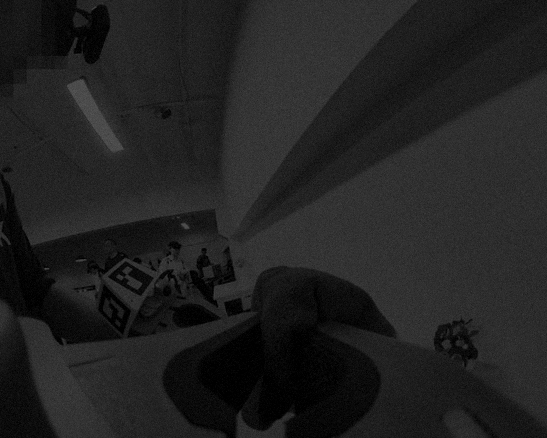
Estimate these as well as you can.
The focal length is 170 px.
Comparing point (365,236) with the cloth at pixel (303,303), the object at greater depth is point (365,236).
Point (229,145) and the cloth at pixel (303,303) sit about 1.83 m from each other.
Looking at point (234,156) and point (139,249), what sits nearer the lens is point (234,156).
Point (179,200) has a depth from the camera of 2.88 m.
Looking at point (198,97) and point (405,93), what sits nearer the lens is point (405,93).
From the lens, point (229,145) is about 1.67 m away.
